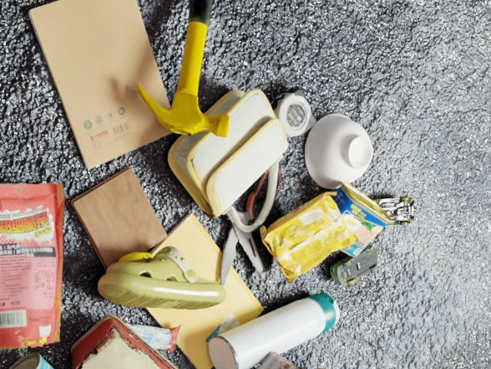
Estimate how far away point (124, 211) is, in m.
1.035
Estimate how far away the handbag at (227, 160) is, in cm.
108.8
